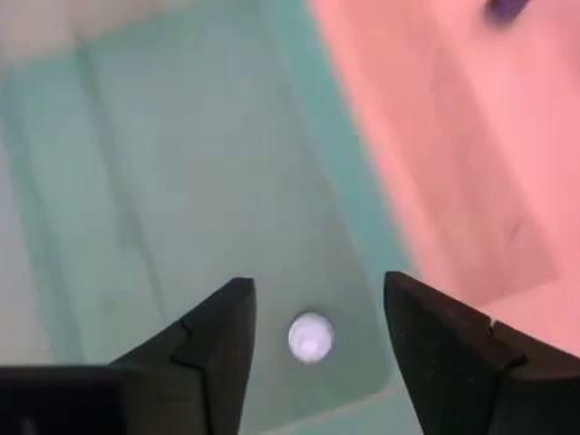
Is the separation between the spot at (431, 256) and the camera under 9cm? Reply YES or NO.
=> NO
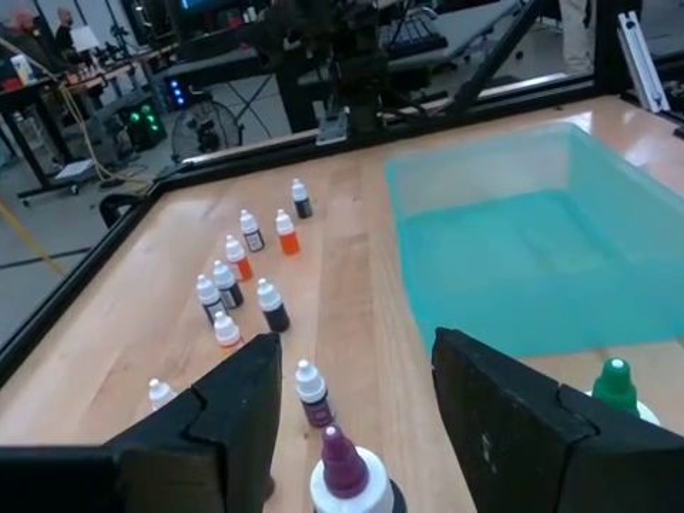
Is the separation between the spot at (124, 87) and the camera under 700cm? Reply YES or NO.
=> YES
